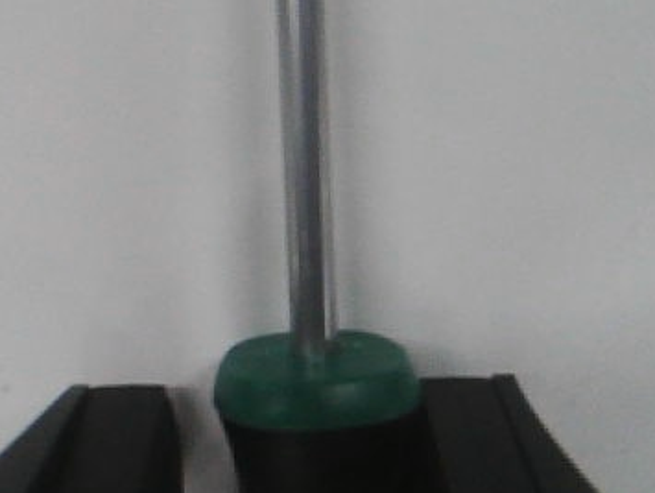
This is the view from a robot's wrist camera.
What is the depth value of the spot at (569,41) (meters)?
0.125 m from the camera.

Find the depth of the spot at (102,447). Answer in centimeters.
About 10.1 cm from the camera.

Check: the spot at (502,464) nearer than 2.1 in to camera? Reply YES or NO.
NO

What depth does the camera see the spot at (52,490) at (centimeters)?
I'd estimate 9.3 cm.

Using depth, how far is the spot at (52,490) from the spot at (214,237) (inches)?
1.7 in

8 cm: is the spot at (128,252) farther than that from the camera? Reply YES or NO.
YES

